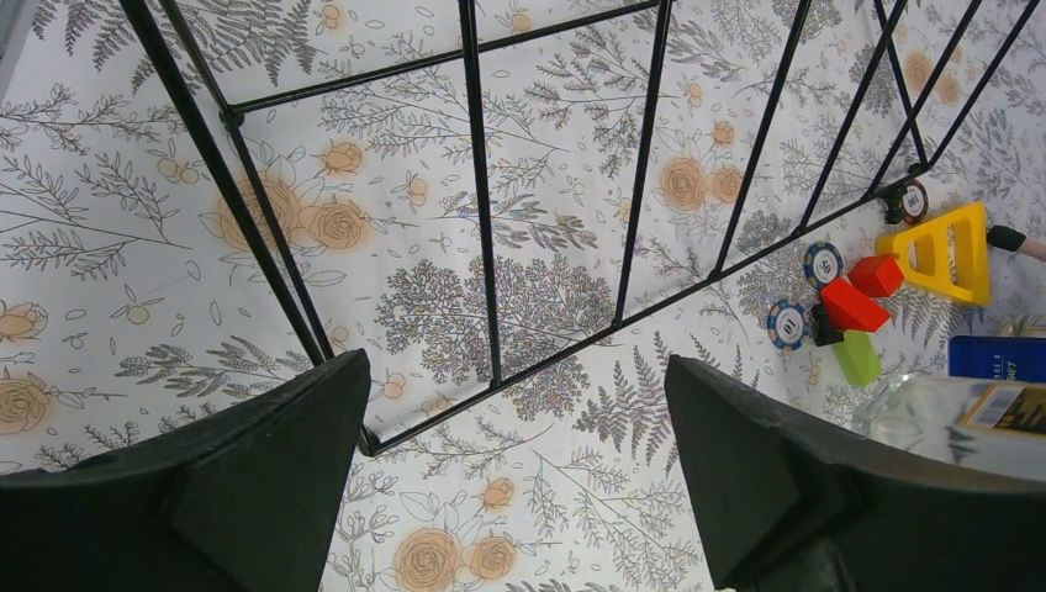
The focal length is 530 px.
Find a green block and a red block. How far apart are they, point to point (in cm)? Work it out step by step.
Green block: pixel (855, 352), depth: about 42.2 cm
Red block: pixel (855, 313), depth: about 41.0 cm
Difference across the image: about 3.2 cm
Depth difference = 42.2 - 41.0 = 1.2 cm
Straight-line distance = sqrt(difference across the image^2 + depth difference^2) = sqrt(3.2^2 + 1.2^2) = 3.4 cm
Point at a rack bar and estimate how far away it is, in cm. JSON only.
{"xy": [625, 265], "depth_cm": 33.2}
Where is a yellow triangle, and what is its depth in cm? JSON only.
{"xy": [928, 276], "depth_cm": 45.3}
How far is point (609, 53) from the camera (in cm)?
36.6
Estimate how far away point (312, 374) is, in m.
0.123
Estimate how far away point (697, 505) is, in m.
0.126
